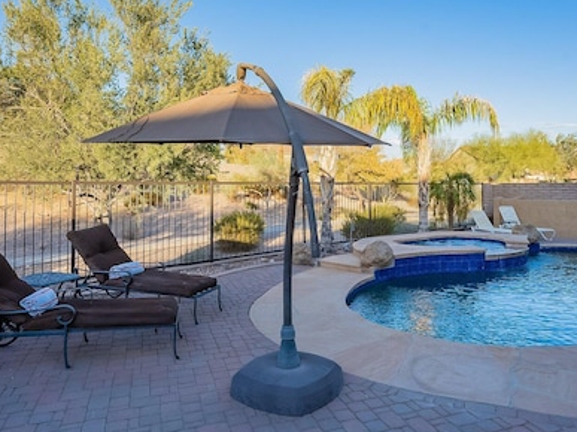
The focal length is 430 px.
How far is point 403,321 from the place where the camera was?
5268 millimetres

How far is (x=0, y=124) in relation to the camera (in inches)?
519

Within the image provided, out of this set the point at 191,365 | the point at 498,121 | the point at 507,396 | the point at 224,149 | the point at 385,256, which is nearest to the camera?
the point at 507,396

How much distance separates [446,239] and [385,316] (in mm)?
5716

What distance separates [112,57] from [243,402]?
1241cm

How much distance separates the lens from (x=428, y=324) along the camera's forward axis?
510 centimetres

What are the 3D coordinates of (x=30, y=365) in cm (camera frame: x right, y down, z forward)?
(-206, 120, 360)

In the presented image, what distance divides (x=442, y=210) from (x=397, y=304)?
8.38m

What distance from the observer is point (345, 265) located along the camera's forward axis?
23.5ft

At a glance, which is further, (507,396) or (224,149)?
(224,149)

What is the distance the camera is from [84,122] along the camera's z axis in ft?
40.7

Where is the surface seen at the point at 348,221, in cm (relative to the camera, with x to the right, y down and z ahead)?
(171, 14, 1199)

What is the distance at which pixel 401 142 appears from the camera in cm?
1227

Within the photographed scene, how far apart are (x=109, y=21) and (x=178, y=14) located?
2.02m

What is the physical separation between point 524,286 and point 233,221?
21.6 feet

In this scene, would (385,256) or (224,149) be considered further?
(224,149)

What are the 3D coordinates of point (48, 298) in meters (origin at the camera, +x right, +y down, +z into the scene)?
(-1.97, 0.68, 3.66)

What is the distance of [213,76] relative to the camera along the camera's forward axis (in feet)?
44.3

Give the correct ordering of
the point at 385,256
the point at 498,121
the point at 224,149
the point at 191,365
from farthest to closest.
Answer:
the point at 224,149 > the point at 498,121 > the point at 385,256 > the point at 191,365

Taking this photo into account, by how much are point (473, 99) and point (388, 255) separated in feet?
23.4

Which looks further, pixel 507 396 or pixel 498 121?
pixel 498 121

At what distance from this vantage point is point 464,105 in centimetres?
1186

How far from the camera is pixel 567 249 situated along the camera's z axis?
391 inches
